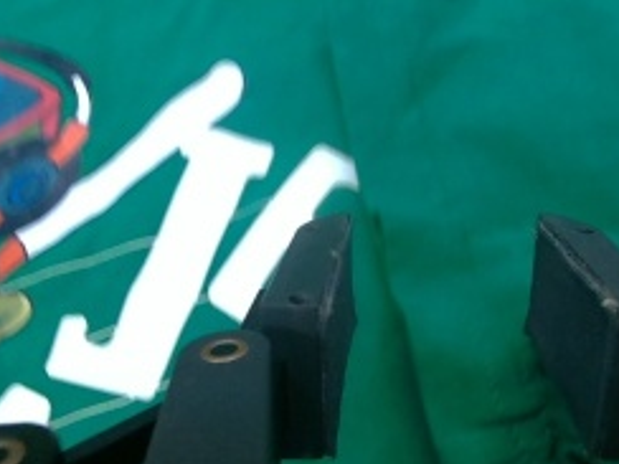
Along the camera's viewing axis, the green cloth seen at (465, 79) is 13.4 cm out.
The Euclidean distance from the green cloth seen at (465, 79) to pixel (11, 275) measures 12.2 cm.
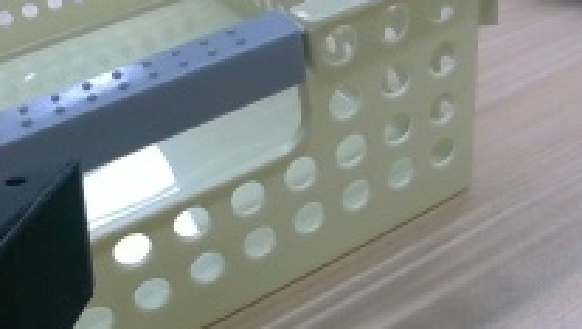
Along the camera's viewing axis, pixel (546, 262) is 16.7 cm out.
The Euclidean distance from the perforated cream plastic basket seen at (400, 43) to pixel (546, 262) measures 7.3 cm.
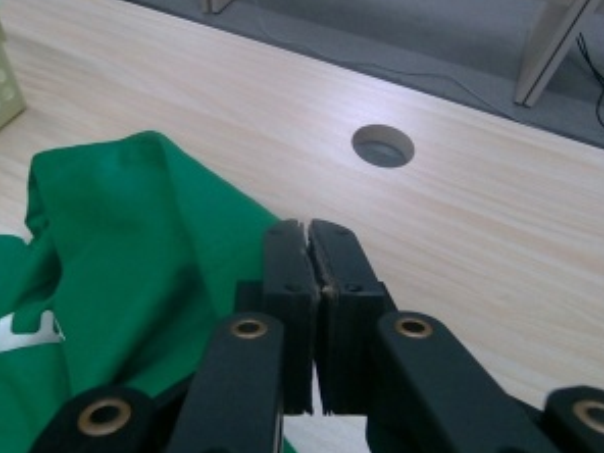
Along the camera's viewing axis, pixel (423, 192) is 33.5 cm out.
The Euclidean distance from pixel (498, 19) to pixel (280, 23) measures 94.3 cm.
